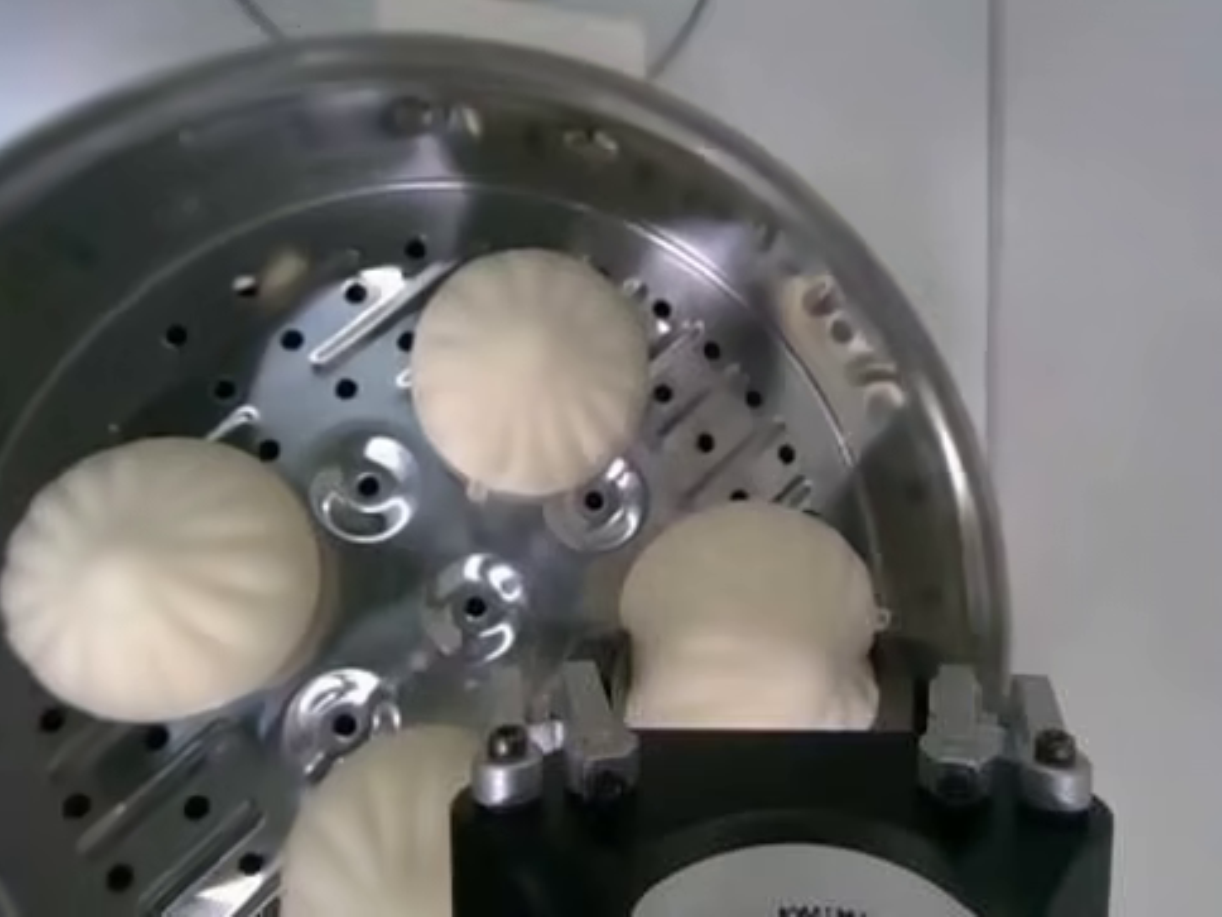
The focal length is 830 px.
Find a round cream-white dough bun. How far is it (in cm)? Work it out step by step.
Position in the image: (162, 559)
Opposite edges: (115, 447), (202, 711)
Apparent size = √((202 − 115)² + (711 − 447)²) = 278 px
True size ≈ 7.5 cm
Depth = focal length × true size / apparent size = 830 × 7.5 / 278 = 22.4 cm
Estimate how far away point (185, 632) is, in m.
0.209
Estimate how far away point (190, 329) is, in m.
0.259
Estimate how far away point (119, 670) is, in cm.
20.6
